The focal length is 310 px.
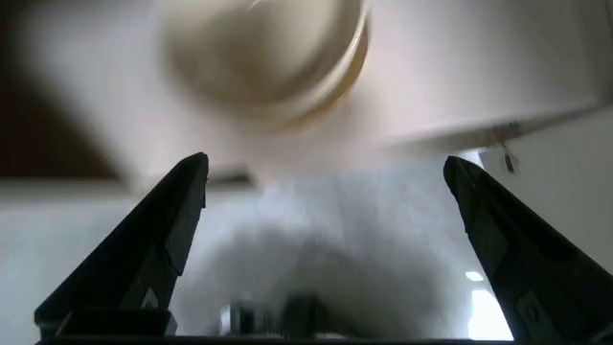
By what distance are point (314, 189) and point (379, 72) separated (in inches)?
17.32

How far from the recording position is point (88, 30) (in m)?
0.31

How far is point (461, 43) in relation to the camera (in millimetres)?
236

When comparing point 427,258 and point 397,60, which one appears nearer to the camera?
point 397,60

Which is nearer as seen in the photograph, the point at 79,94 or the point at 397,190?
the point at 79,94

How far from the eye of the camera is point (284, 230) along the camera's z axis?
68.9 cm

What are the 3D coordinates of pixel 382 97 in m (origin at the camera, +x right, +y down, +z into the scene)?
(0.061, -0.059, 0.249)

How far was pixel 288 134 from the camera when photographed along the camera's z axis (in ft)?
0.89

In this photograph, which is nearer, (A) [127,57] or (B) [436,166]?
(A) [127,57]

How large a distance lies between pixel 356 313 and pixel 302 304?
11.4 cm

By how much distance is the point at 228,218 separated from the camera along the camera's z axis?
725 millimetres

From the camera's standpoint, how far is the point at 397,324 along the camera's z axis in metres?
0.62

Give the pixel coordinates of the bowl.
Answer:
(262,48)

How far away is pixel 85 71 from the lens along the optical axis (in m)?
0.31

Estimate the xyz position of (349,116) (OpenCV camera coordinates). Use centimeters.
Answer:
(3.5, -4.5, 25.6)

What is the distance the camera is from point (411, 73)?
0.801ft

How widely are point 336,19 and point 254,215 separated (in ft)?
1.76

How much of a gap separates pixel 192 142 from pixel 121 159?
7.8cm
